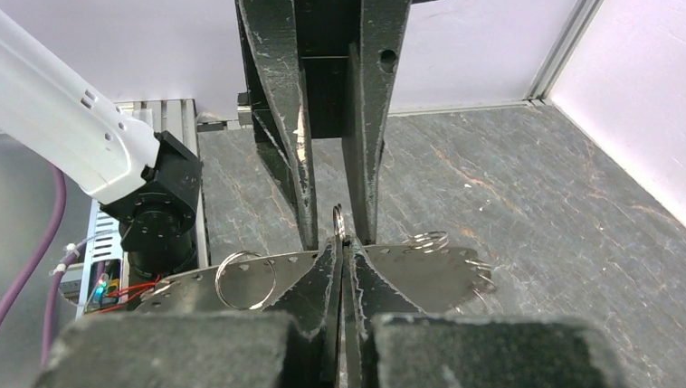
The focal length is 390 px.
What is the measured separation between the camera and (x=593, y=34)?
0.74 metres

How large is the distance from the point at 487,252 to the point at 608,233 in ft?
0.69

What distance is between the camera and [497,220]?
55.7cm

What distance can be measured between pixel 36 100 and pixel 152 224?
0.12m

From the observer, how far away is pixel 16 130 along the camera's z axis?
0.27 metres

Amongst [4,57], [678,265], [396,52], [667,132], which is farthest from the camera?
[667,132]

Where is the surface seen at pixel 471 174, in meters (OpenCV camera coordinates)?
(0.203, -0.031, 0.619)

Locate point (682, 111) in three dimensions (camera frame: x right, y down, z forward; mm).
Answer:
(543, -132, 616)

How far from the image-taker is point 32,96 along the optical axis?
0.856ft

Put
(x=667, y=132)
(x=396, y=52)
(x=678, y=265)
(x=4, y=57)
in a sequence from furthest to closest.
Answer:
(x=667, y=132) > (x=678, y=265) > (x=4, y=57) > (x=396, y=52)

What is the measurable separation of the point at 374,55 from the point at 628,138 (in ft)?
2.45

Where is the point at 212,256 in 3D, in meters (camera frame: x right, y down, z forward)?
(-0.152, 0.073, 0.456)

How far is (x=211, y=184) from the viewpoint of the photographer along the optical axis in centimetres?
53.5

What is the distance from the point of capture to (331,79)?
190 mm

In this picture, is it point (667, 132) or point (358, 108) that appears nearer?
point (358, 108)

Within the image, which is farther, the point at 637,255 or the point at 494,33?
the point at 494,33

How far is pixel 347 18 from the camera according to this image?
0.555 ft

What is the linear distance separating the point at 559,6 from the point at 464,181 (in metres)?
0.41

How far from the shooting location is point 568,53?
0.79m

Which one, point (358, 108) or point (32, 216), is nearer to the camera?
point (358, 108)

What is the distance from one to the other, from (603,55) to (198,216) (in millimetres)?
766

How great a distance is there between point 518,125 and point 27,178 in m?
0.78

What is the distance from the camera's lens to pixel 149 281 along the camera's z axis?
40.8 cm
